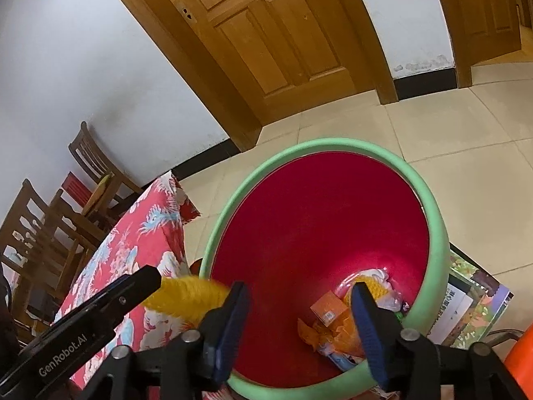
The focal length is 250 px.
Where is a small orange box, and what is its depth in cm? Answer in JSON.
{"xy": [328, 307], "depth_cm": 37.1}
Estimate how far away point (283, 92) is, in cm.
136.7
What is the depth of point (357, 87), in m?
1.288
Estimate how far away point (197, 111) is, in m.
1.293
